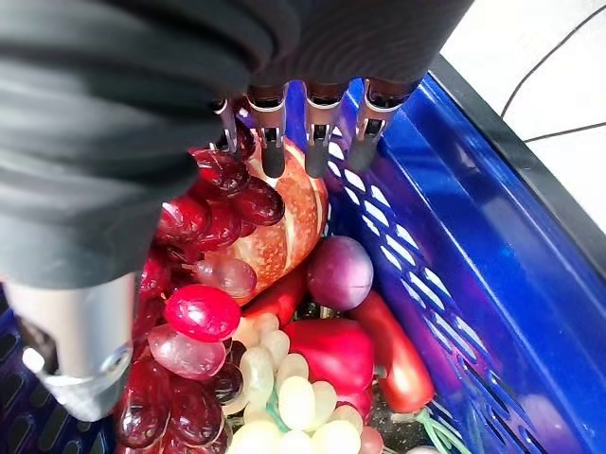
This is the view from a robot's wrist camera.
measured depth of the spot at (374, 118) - 122 mm
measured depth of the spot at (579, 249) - 115 mm
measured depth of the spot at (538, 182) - 125 mm
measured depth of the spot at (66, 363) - 61 mm
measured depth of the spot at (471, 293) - 158 mm
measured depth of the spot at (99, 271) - 53 mm
